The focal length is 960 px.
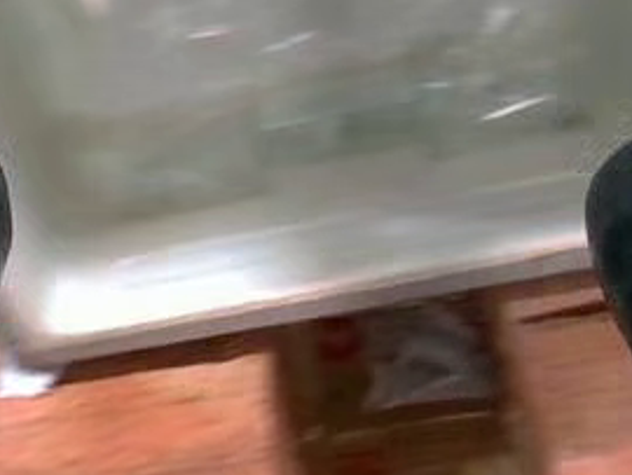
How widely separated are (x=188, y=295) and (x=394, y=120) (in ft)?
0.570

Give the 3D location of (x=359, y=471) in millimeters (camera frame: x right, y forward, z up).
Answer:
(33, 790, -185)

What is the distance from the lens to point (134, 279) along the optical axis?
62.5cm

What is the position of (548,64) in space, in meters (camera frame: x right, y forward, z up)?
(0.144, 0.599, 0.108)

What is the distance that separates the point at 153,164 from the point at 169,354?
0.126 meters

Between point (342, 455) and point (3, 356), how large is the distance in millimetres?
305

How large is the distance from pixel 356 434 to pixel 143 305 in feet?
0.888

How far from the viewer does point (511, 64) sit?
1.954ft

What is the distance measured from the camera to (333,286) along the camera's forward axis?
59.9 cm

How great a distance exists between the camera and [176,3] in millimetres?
533

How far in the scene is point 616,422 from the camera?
0.563m

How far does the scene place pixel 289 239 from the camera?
0.625 meters

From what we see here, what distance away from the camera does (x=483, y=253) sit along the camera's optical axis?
1.945 feet

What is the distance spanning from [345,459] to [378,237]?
257mm

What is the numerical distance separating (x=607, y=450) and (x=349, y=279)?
6.79 inches

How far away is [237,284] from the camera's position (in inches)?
24.01

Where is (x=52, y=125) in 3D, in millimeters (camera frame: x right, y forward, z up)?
(-165, 585, 70)

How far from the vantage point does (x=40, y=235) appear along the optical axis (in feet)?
1.960
